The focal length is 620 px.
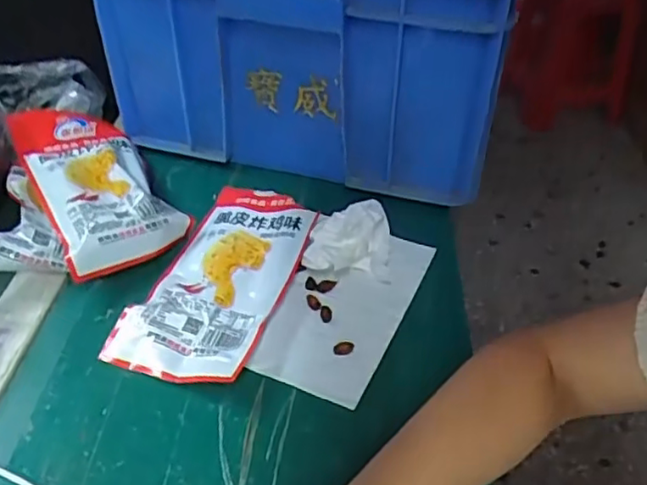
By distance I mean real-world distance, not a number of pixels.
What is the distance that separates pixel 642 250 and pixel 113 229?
144.1 centimetres

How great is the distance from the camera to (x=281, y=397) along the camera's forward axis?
396mm

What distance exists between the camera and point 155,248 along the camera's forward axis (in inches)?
18.94

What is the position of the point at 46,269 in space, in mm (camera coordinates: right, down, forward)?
(-203, 20, 464)

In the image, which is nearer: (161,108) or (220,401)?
(220,401)

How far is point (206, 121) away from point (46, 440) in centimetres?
30.8

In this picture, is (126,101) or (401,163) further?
(401,163)

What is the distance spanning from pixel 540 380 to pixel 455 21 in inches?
9.76

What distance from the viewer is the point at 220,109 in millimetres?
560

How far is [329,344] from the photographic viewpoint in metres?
0.427

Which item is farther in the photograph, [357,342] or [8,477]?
[357,342]

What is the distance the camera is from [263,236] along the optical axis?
50.0cm

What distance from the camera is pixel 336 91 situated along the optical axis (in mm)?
516

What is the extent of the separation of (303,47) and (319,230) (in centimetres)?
14.7

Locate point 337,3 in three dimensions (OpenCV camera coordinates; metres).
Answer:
(0.010, -0.178, 0.463)

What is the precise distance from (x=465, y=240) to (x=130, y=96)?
3.706 ft

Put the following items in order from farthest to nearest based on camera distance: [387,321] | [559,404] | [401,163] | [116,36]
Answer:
1. [401,163]
2. [116,36]
3. [387,321]
4. [559,404]

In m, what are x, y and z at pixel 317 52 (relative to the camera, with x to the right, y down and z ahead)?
(-0.005, -0.151, 0.494)

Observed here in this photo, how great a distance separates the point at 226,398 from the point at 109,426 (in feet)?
0.230

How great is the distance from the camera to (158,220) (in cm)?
48.0

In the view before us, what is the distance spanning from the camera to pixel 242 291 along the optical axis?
0.453 meters

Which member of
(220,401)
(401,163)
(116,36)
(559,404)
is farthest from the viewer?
(401,163)

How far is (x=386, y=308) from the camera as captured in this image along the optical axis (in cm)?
45.7
